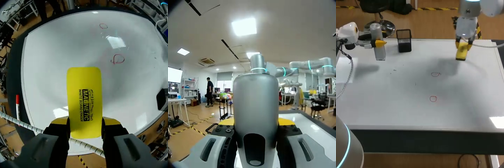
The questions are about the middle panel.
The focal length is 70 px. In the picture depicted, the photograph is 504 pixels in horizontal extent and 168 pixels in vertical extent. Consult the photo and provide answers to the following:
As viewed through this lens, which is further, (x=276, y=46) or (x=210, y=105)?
(x=210, y=105)

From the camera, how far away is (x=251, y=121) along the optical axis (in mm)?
64

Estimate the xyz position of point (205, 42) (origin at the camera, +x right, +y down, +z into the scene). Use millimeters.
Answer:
(-1666, -1467, 1909)

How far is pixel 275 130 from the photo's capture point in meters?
0.067

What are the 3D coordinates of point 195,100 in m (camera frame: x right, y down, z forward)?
(-3.358, 0.919, 3.320)

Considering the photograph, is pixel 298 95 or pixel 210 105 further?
pixel 210 105

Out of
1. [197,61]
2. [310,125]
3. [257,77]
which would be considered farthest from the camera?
[197,61]

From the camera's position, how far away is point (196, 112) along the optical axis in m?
2.323

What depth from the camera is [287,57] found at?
3243 millimetres

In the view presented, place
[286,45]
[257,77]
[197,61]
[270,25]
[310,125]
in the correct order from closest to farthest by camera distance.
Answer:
[257,77]
[310,125]
[270,25]
[286,45]
[197,61]

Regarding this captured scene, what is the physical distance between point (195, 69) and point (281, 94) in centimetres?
582.9

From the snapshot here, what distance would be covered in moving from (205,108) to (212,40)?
3.105 m

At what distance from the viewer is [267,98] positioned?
2.64 inches

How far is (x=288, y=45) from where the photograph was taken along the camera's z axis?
7.354 ft

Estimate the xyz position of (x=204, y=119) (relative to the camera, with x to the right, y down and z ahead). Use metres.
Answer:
(-1.596, 1.149, 1.895)

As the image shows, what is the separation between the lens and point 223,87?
17.493 ft

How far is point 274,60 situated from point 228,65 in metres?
2.791

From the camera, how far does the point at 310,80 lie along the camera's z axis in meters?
3.913

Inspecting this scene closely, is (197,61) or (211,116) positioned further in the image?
(197,61)

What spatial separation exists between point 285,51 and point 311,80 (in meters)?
3.079

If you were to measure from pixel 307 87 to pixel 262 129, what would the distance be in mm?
5379

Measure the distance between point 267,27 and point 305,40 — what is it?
4.503ft

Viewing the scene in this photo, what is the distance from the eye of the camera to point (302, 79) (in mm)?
4197
